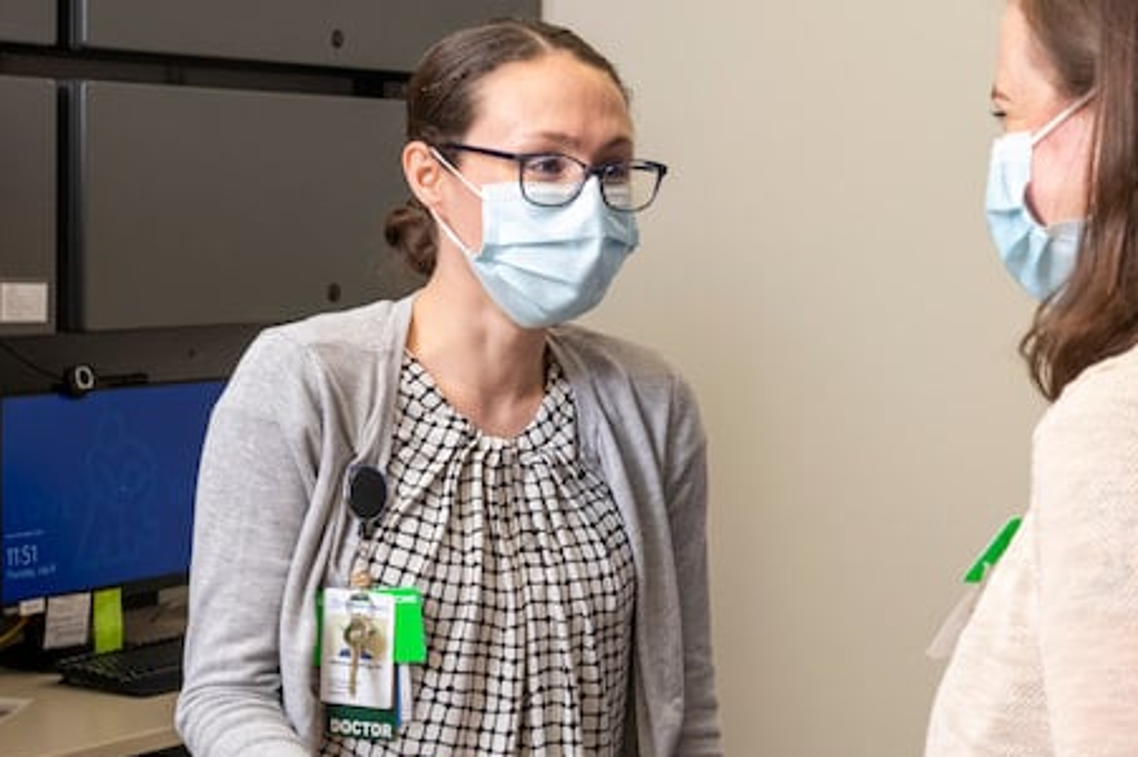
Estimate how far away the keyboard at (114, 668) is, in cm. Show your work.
Endpoints: (60, 682), (183, 661)
True size ~ 17.7 cm
Apparent size = sqrt((183 - 60)**2 + (682 - 661)**2) = 125 px
Focal length ~ 2360 px
Distance = focal length * true size / apparent size = 2360 * 17.7 / 125 = 334.2 cm
